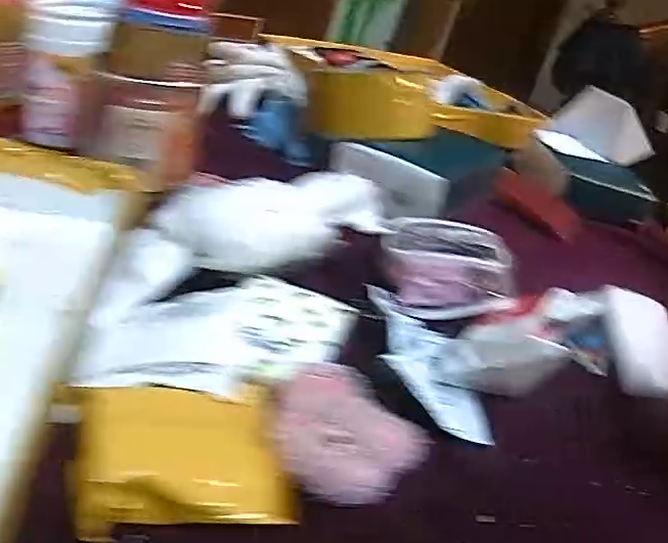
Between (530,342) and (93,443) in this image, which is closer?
(93,443)

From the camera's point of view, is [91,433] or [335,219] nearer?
[91,433]

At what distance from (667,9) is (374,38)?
402.7cm

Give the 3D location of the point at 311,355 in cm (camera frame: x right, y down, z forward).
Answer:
(-1.0, 3.5, 26.6)

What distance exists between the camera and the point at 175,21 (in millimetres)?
338

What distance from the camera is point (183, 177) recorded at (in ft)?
1.289

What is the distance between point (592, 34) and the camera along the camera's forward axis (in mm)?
2863

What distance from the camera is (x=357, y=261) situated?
393 mm

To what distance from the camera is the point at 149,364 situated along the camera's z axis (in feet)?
0.767

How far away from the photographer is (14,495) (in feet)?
0.612

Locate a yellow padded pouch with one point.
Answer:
[176, 455]

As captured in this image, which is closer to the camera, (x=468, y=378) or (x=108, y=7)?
(x=468, y=378)

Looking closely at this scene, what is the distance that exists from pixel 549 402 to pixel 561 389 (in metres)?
0.019

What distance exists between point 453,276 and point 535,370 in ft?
0.210

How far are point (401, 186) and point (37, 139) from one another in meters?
0.259

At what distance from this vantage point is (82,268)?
297 mm

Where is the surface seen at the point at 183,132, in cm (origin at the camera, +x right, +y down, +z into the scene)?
(-9.0, -8.7, 37.2)

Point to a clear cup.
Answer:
(442, 266)

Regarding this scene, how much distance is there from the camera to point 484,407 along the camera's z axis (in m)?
0.305
